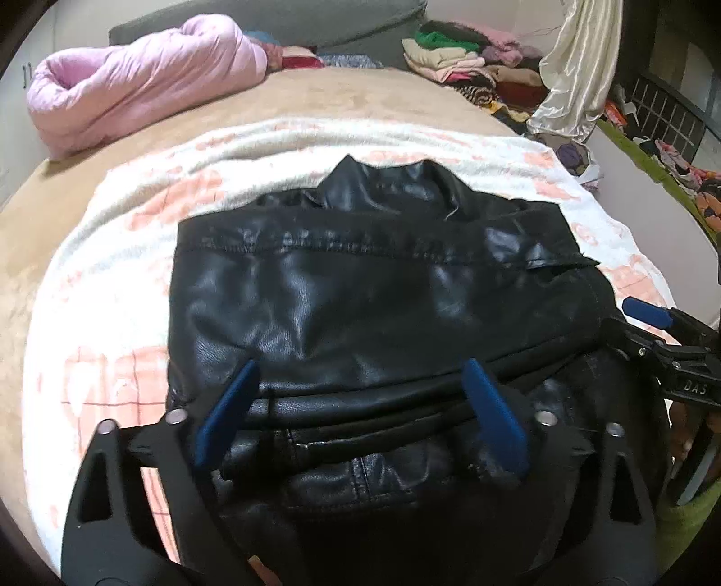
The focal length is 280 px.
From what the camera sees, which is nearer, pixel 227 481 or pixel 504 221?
pixel 227 481

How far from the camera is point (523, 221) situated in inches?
10.60

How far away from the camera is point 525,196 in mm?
400

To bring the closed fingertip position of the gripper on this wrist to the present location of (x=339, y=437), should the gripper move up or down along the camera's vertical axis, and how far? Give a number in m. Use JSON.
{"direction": "down", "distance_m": 0.046}

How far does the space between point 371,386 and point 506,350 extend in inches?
3.77

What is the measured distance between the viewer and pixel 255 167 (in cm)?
33.3

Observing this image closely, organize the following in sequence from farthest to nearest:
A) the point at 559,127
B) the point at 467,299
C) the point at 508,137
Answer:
the point at 559,127
the point at 508,137
the point at 467,299

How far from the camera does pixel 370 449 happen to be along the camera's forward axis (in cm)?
14.1

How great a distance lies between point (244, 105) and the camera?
586 millimetres

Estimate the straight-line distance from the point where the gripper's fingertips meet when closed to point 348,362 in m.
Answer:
0.020

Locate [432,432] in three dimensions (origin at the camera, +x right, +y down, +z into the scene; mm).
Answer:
(45, 90, 152)

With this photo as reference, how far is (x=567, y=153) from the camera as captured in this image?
112.6 cm

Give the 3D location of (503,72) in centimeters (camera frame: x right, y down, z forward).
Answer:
(85.0, -128.0, 111.9)

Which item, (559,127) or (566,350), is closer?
(566,350)

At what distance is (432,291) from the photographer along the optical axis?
0.637 ft

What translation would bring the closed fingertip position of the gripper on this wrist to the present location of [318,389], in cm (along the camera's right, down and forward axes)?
(-2.2, 1.8, 0.6)

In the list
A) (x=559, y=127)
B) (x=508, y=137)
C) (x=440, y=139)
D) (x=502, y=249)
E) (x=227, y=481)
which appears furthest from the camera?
(x=559, y=127)

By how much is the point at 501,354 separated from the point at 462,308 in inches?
1.74

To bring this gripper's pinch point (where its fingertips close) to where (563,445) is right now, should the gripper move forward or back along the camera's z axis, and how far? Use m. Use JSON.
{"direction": "back", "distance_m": 0.080}

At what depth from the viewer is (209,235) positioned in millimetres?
192

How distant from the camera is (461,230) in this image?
24.2cm

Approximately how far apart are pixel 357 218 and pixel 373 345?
0.354 ft

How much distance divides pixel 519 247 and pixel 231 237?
0.843 ft

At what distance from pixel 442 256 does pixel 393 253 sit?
1.71 inches

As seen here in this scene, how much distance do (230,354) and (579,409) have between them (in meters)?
0.267

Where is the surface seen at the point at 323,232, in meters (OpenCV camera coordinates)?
(-0.028, -0.040, 0.202)

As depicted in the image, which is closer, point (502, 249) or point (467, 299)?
point (467, 299)
